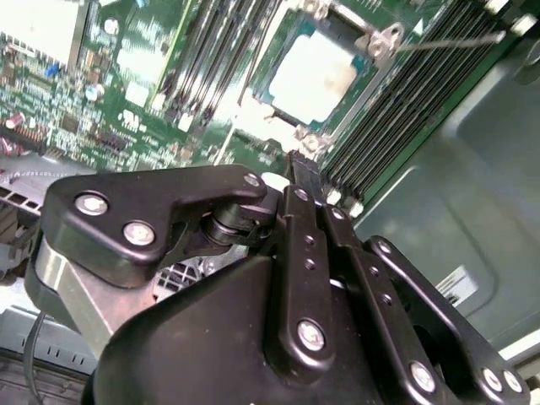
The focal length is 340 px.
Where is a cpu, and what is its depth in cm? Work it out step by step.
Pixel: (325, 68)
Edges: (290, 114), (334, 44)
Size in pixels = sqrt((334 - 290)^2 + (114 - 44)^2) = 83 px
True size: about 4.8 cm
Depth = focal length * true size / size in pixels = 340 * 4.8 / 83 = 19.7 cm
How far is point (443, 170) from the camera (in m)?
0.20
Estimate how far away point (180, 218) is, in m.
0.09
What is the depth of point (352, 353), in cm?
7.5
